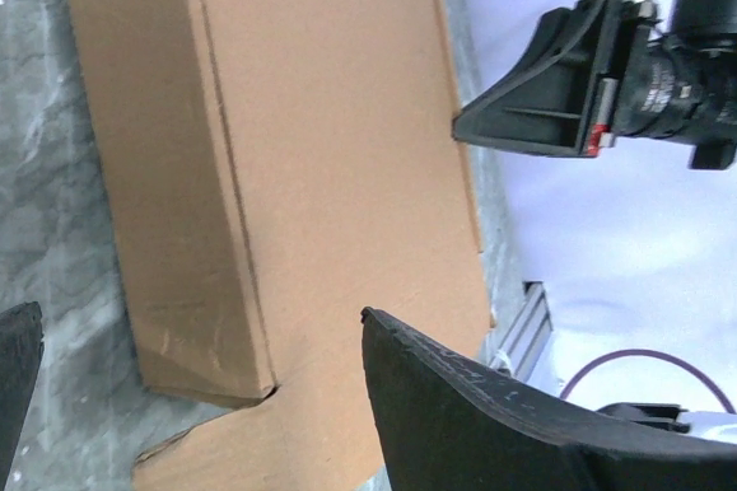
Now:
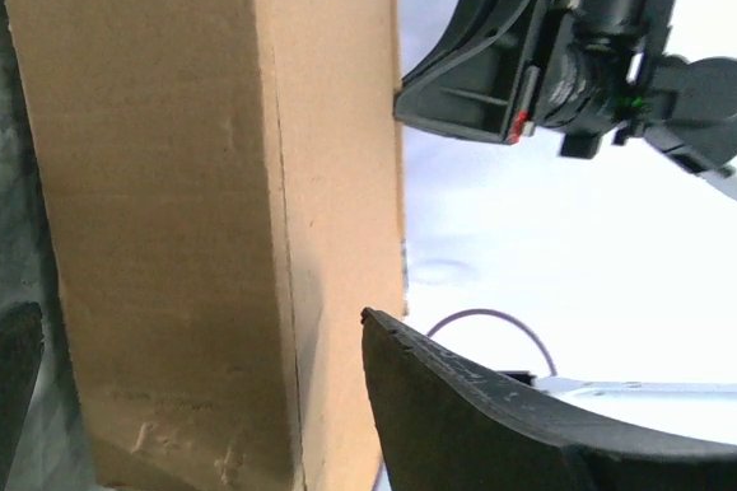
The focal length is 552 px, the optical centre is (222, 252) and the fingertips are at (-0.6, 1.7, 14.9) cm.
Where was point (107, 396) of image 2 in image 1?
[145, 311]
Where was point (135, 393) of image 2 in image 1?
[160, 306]
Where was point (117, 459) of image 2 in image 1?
[154, 365]
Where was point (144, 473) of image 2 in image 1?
[170, 374]
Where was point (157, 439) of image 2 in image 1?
[175, 340]
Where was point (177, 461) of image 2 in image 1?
[187, 355]
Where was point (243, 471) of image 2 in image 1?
[225, 353]
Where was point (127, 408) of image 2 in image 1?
[156, 322]
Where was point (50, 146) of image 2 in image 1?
[109, 157]
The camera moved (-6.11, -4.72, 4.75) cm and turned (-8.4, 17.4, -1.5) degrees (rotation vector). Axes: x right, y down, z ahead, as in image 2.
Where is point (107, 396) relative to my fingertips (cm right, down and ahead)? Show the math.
Same point in image 1: (145, 311)
Lens distortion: small
With the camera's turn undone = (145, 311) rotated by (8.4, -17.4, 1.5) degrees = (-39, 226)
Parallax in y = 226 − 396 = -170 px
Pixels from centre = 226 − 252 = -26 px
Depth = (focal length × move down − pixels from centre × move ahead) ÷ parallax = (552 × (-4.72) − (-26) × 4.75) ÷ (-170) = (-2605.44 − (-123.5)) ÷ (-170) = -2481.94 ÷ (-170) = 14.6 cm
Right of the camera = (x − centre x) × depth ÷ focal length = (107 − 222) × 14.6 ÷ 552 = -3.0 cm
Down from the camera = (y − centre y) × depth ÷ focal length = (396 − 252) × 14.6 ÷ 552 = 3.8 cm
Offset = (right, down, depth) − fingertips = (-3.0, 3.8, 14.6) − (-0.6, 1.7, 14.9) = (-2.4, 2.1, -0.3) cm
Between the fingers? maybe
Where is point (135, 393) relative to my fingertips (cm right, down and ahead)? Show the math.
Same point in image 1: (160, 306)
Lens distortion: small
With the camera's turn undone = (160, 306) rotated by (8.4, -17.4, 1.5) degrees = (-22, 221)
Parallax in y = 221 − 393 = -172 px
Pixels from centre = 221 − 252 = -31 px
Depth = (focal length × move down − pixels from centre × move ahead) ÷ parallax = (552 × (-4.72) − (-31) × 4.75) ÷ (-172) = (-2605.44 − (-147.25)) ÷ (-172) = -2458.19 ÷ (-172) = 14.3 cm
Right of the camera = (x − centre x) × depth ÷ focal length = (135 − 222) × 14.3 ÷ 552 = -2.3 cm
Down from the camera = (y − centre y) × depth ÷ focal length = (393 − 252) × 14.3 ÷ 552 = 3.7 cm
Offset = (right, down, depth) − fingertips = (-2.3, 3.7, 14.3) − (-0.6, 1.7, 14.9) = (-1.7, 2.0, -0.6) cm
Between the fingers? yes
